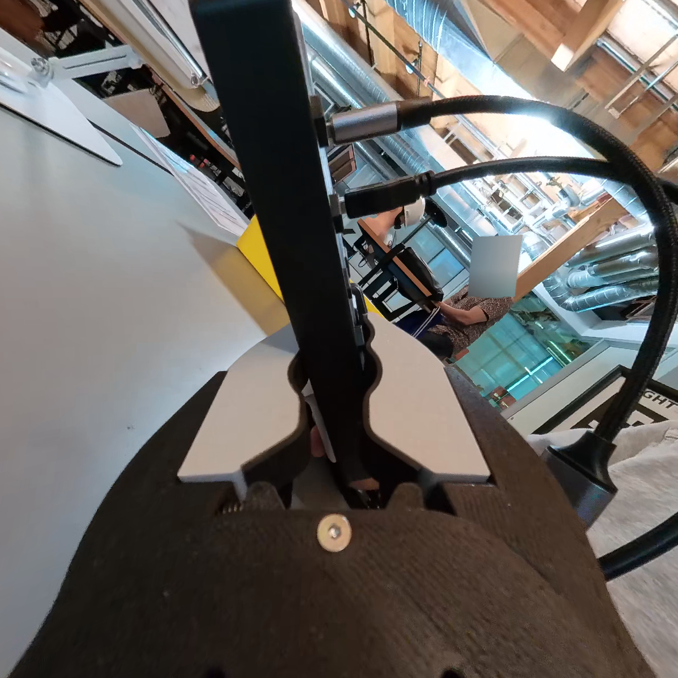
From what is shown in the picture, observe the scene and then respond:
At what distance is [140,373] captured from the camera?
0.168m

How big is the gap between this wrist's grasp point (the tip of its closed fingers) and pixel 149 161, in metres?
0.543

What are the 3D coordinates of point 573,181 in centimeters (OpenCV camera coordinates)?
(208.1, -139.7, 252.6)

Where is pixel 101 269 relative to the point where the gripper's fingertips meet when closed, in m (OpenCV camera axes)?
(-0.169, -0.042, 0.060)

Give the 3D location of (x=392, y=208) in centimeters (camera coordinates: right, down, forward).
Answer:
(1.9, -4.7, 10.2)

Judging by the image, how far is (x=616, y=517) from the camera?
0.767 ft

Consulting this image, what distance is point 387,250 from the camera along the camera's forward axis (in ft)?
5.856

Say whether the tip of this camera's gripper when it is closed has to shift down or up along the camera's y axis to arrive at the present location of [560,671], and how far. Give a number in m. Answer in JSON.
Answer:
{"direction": "down", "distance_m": 0.052}

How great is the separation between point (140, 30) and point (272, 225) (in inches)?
14.05

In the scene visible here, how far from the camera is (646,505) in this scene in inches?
9.04

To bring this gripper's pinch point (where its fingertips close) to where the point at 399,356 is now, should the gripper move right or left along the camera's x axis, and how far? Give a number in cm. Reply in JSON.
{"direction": "right", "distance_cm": 2.3}

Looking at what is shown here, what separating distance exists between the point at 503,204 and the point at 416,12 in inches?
112.94

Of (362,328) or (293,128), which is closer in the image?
(293,128)

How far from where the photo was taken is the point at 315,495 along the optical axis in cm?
20.8

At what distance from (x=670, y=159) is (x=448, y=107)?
3.761 m

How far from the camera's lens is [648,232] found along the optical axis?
2.013 metres

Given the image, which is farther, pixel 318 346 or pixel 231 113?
pixel 318 346

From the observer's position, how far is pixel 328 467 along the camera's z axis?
246 mm

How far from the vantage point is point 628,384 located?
9.8 centimetres

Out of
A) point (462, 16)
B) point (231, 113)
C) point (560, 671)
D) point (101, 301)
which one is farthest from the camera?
point (462, 16)

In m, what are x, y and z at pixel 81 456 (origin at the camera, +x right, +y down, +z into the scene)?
(-0.106, 0.048, 0.117)

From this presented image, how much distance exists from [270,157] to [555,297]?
15.352 feet

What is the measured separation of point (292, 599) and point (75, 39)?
5.090 metres

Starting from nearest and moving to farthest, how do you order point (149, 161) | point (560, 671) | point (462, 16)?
point (560, 671)
point (149, 161)
point (462, 16)

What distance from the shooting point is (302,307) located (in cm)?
9.2

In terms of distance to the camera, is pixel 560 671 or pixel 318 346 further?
pixel 318 346

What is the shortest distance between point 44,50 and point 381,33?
13.148 feet
